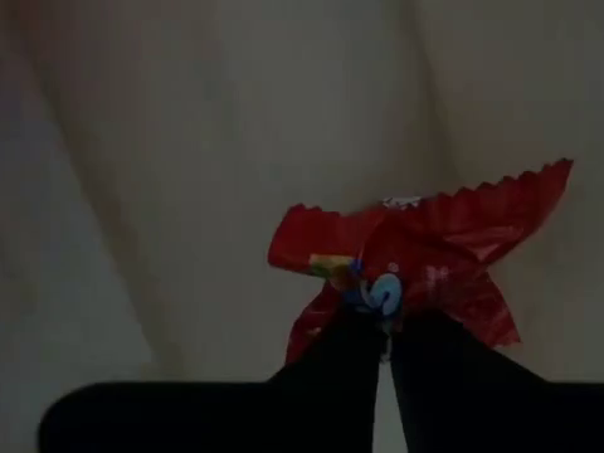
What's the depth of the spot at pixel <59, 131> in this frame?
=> That's 16.9 centimetres.
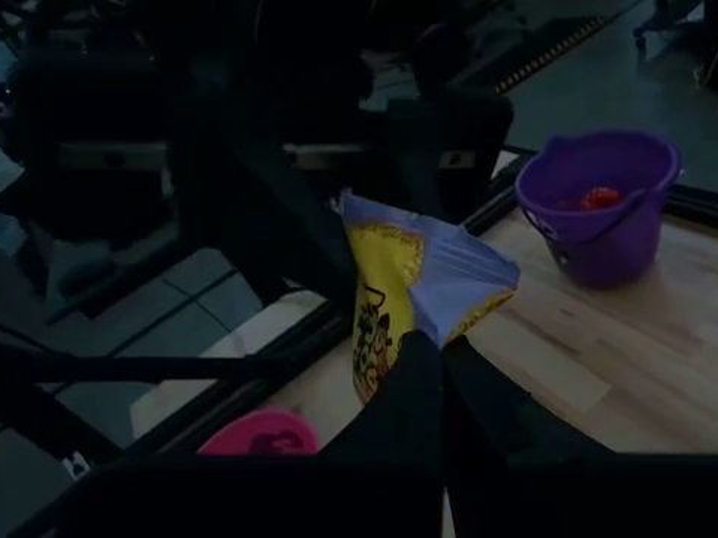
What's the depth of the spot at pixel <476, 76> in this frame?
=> That's 365.2 centimetres.
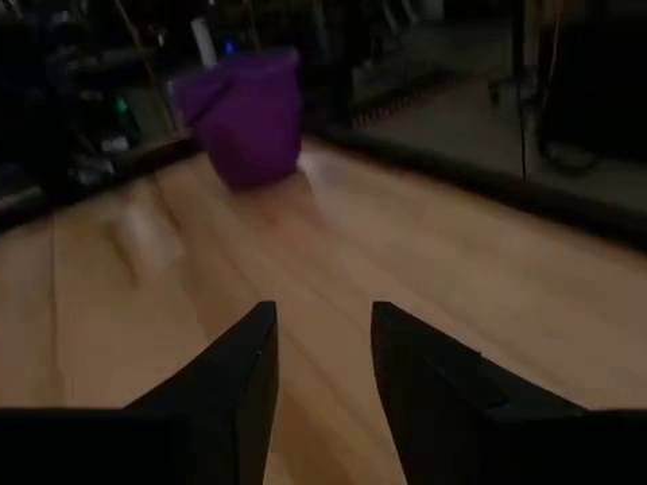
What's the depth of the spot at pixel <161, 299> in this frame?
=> That's 37.0 centimetres.
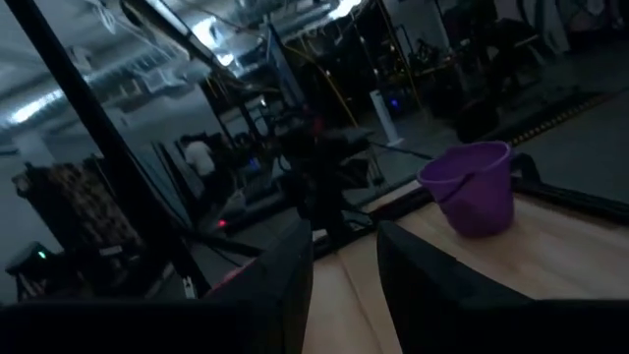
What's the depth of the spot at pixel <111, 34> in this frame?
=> That's 387.1 centimetres.
